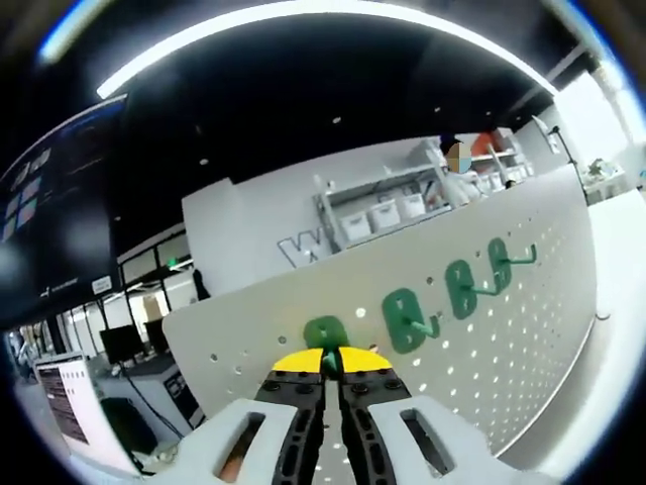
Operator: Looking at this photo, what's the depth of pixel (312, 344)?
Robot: In camera coordinates, pixel (312, 344) has a depth of 4.7 inches.
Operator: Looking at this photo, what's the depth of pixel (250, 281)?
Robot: In camera coordinates, pixel (250, 281) has a depth of 93.8 inches.
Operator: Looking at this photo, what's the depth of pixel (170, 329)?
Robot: In camera coordinates, pixel (170, 329) has a depth of 4.5 inches.
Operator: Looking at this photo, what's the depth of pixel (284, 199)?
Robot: In camera coordinates, pixel (284, 199) has a depth of 106.2 inches.
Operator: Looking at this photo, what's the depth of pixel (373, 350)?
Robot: In camera coordinates, pixel (373, 350) has a depth of 4.8 inches.
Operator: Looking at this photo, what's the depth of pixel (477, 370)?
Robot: In camera coordinates, pixel (477, 370) has a depth of 5.0 inches.
